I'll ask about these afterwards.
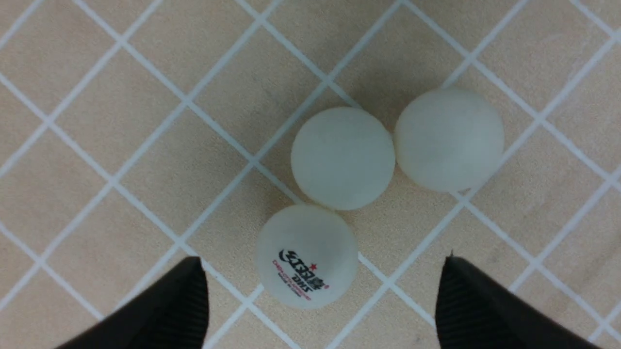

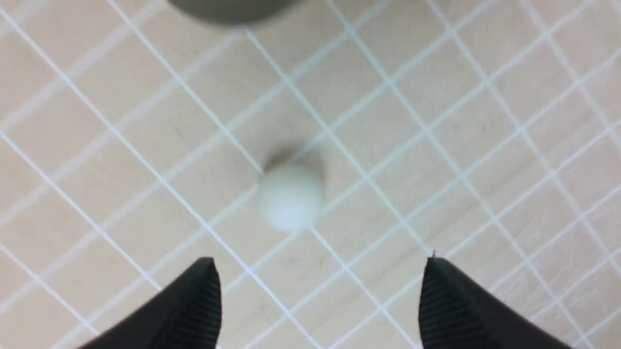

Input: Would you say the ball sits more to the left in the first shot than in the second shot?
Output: No
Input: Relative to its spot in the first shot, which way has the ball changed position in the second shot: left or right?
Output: Left
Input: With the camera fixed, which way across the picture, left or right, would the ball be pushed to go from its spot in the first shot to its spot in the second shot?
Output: Left
